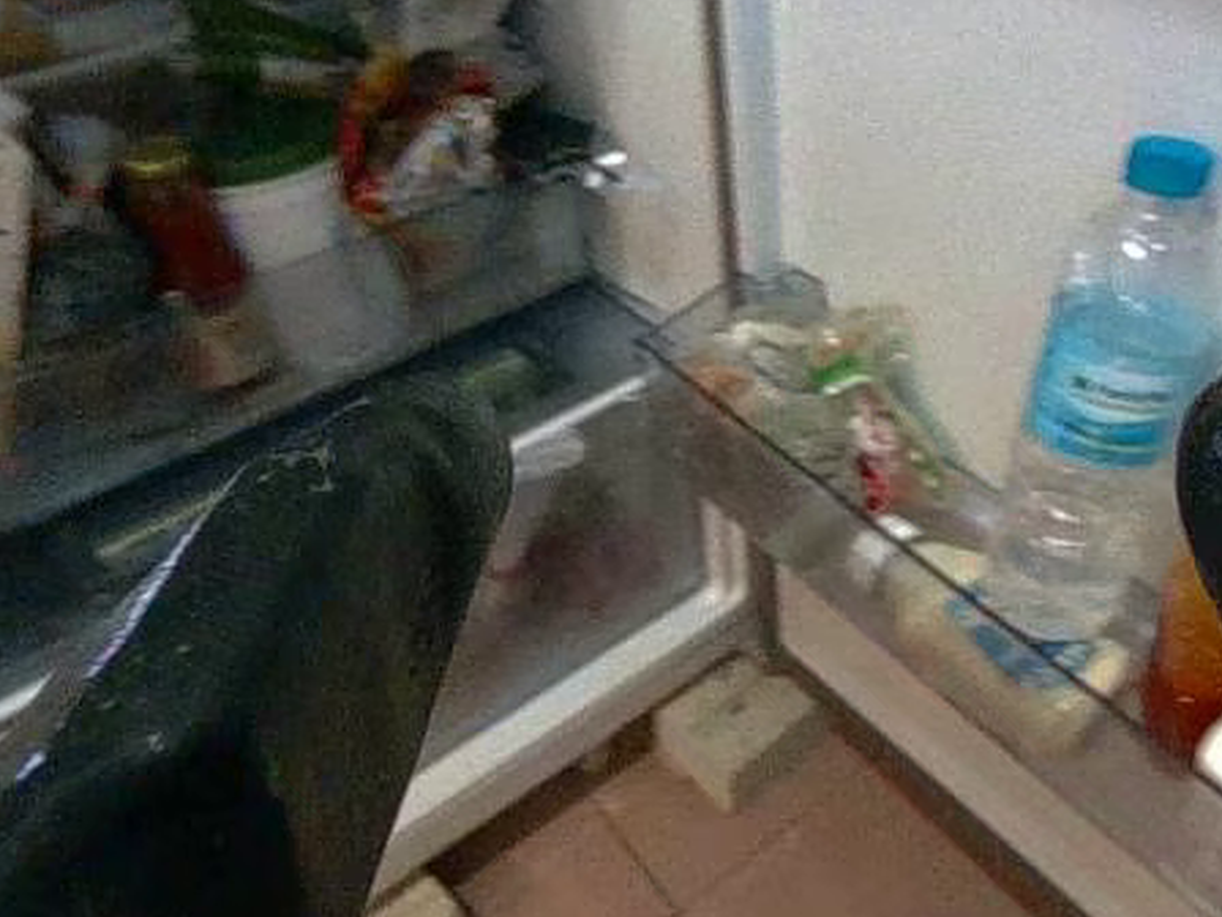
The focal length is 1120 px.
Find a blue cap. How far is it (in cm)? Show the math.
Location: (1168, 165)
Endpoints: (1127, 158), (1210, 175)
Span in the image = sqrt((1210 - 1127)^2 + (175 - 158)^2) = 85 px
Actual span ≈ 3.0 cm
Distance from the camera = focal length * actual span / span in the image = 1120 * 3.0 / 85 = 39.5 cm
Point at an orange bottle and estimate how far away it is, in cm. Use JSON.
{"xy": [1190, 683], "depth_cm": 43.3}
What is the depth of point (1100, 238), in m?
0.43
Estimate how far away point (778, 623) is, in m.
0.90
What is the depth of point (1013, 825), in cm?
76.0
